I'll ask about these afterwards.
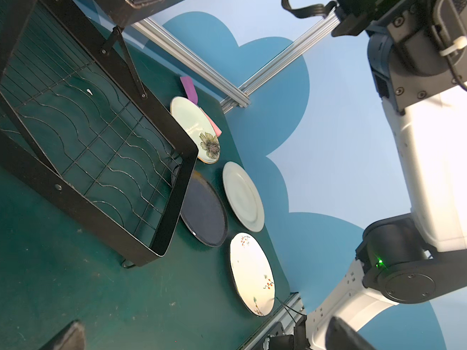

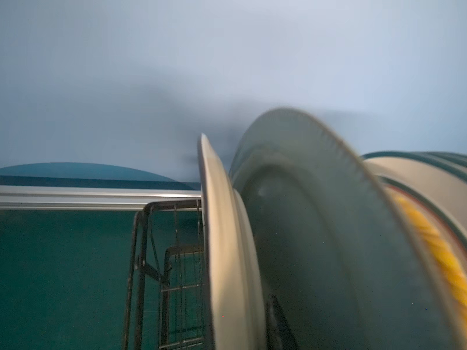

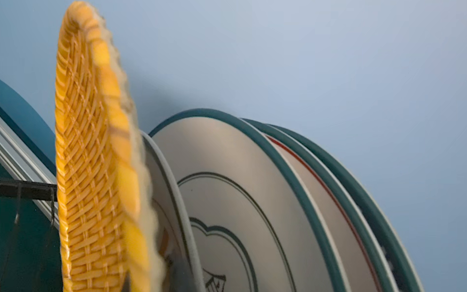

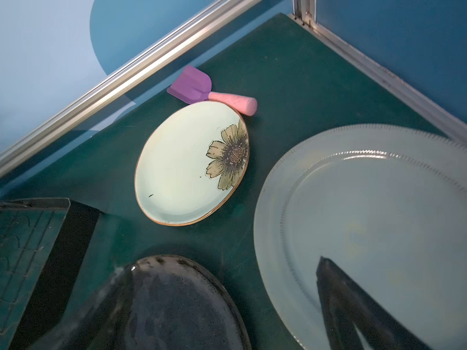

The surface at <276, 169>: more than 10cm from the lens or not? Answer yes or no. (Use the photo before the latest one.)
Yes

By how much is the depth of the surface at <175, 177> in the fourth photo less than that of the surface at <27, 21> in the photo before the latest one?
7.9cm

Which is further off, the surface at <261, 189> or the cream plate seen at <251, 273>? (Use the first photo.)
The surface at <261, 189>

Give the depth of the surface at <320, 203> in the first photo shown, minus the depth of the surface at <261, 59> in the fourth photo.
47.2cm

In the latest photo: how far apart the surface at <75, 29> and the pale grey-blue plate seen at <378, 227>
Roughly 50.0cm

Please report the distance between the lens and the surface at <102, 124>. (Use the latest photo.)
Roughly 42.8cm

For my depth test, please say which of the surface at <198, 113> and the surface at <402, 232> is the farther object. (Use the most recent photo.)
The surface at <198, 113>

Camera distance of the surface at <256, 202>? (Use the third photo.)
Roughly 17.0cm

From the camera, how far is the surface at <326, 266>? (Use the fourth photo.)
Roughly 9.4cm

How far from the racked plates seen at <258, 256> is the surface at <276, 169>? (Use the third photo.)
Roughly 4.3cm

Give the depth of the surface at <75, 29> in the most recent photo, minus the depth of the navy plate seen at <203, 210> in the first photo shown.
-25.7cm

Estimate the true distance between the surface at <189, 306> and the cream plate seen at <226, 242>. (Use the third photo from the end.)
Roughly 37.2cm

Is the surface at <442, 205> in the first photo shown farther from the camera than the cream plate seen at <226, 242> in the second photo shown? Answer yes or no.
Yes

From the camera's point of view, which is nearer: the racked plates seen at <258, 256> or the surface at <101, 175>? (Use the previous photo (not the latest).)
The surface at <101, 175>

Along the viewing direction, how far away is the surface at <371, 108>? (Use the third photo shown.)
Roughly 31.5cm

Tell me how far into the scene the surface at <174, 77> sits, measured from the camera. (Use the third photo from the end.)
Roughly 24.5cm

